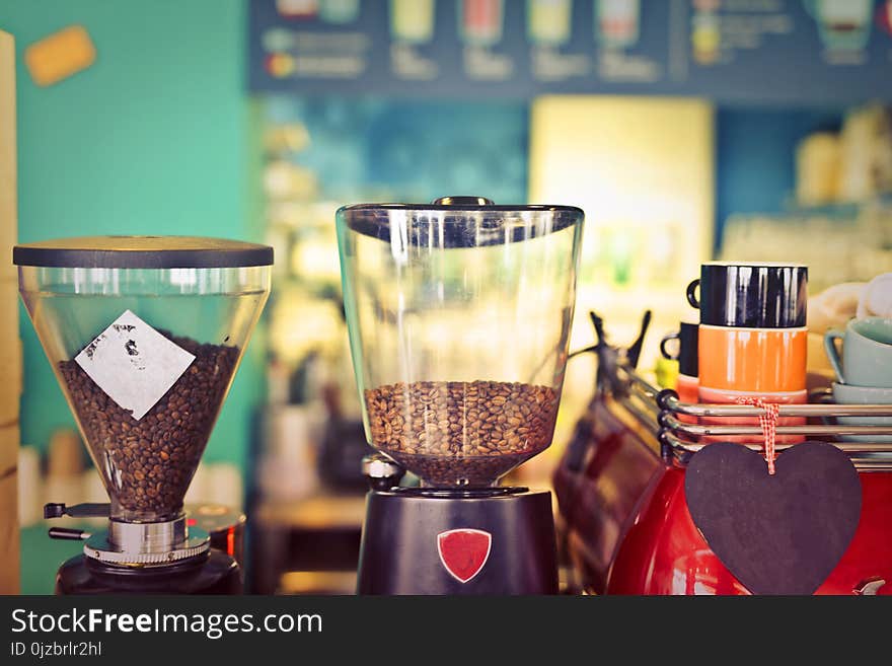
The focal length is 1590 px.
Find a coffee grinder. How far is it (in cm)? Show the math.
Position in the image: (458, 385)
Opposite edges: (455, 592), (461, 197)
Size in pixels = √((461 − 455)² + (592 − 197)²) = 395 px
Physical size ≈ 34.5 cm
Depth = focal length × physical size ÷ size in pixels = 1590 × 34.5 ÷ 395 = 138.9 cm
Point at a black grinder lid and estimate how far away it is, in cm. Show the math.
Position in the image: (142, 252)
Opposite edges: (12, 252), (272, 252)
Size in pixels = 272 − 12 = 260 px
Physical size ≈ 22.3 cm
Depth = focal length × physical size ÷ size in pixels = 1590 × 22.3 ÷ 260 = 136.4 cm
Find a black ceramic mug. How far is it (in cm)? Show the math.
Position in the image: (751, 295)
Opposite edges: (687, 293), (807, 296)
Size in pixels = √((807 − 687)² + (296 − 293)²) = 120 px
Physical size ≈ 10.1 cm
Depth = focal length × physical size ÷ size in pixels = 1590 × 10.1 ÷ 120 = 133.8 cm
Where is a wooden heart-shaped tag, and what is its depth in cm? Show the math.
Position in the image: (775, 513)
Opposite edges: (684, 489), (855, 531)
Size in pixels = √((855 − 684)² + (531 − 489)²) = 176 px
Physical size ≈ 14.2 cm
Depth = focal length × physical size ÷ size in pixels = 1590 × 14.2 ÷ 176 = 128.3 cm
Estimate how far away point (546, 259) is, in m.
1.402
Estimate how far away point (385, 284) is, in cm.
140.0
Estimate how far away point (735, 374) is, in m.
1.353
